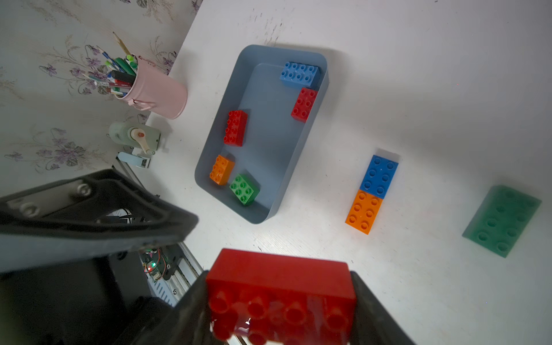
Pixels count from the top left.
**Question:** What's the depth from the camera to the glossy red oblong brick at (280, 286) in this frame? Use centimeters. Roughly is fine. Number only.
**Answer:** 8

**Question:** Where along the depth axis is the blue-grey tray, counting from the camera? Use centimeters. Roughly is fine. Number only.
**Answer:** 36

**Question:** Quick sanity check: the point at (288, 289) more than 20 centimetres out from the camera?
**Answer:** no

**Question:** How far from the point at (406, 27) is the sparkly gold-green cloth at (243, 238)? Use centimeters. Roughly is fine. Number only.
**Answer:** can't see any sparkly gold-green cloth

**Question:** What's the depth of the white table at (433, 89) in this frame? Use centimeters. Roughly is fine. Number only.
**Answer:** 26

